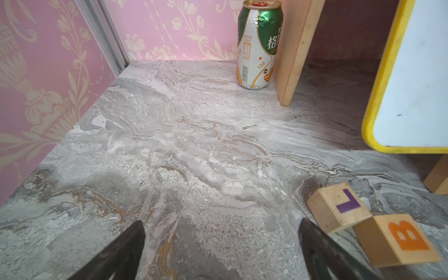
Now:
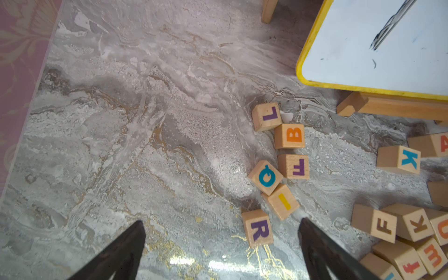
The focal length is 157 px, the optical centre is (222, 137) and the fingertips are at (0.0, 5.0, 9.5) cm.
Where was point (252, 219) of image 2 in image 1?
out of view
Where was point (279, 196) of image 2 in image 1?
out of view
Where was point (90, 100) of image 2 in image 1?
[73, 206]
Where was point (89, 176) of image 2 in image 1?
out of view
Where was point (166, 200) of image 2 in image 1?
out of view
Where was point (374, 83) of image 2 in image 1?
out of view
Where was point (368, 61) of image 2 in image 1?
out of view
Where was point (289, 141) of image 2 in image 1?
[407, 249]
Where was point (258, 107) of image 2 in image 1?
[323, 192]
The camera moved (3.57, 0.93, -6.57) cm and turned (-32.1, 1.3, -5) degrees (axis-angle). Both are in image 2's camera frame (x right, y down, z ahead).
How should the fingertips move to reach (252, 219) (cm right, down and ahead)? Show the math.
In image 1: out of view, so can't triangulate
Depth ≈ 18.9 cm
Right of the camera ≈ 3.6 cm
Down from the camera ≈ 9.2 cm
Offset = (right, down, depth) − fingertips = (3.6, 9.2, 18.9) − (0.0, 5.0, 9.5) = (3.6, 4.2, 9.4) cm
Would closing now pinch that exact spot? no
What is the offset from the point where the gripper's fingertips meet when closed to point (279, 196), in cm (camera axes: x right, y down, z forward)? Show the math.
In image 1: out of view, so can't triangulate
Depth ≈ 19.3 cm
Right of the camera ≈ 7.1 cm
Down from the camera ≈ 6.7 cm
Offset = (right, down, depth) − fingertips = (7.1, 6.7, 19.3) − (0.0, 5.0, 9.5) = (7.1, 1.7, 9.8) cm
Would closing now pinch that exact spot? no
